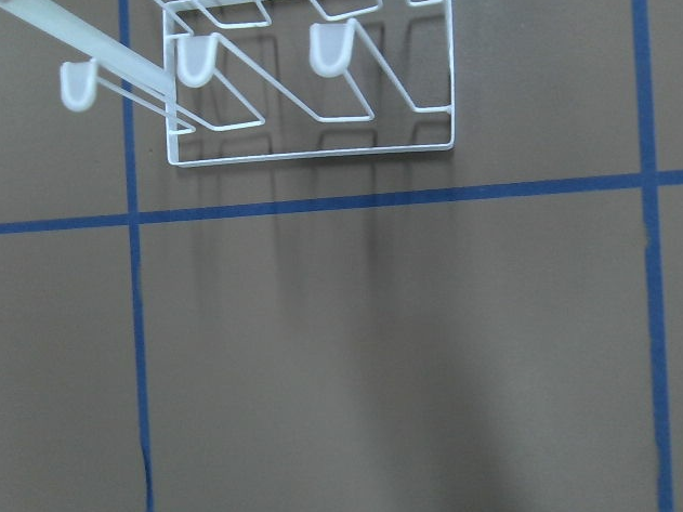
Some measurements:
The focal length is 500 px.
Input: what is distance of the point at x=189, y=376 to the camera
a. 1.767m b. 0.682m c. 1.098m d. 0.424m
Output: d. 0.424m
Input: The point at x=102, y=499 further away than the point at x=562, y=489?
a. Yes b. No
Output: a. Yes
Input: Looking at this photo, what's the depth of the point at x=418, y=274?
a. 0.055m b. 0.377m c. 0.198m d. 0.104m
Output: b. 0.377m
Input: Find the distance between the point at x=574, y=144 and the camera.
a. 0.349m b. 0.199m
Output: a. 0.349m
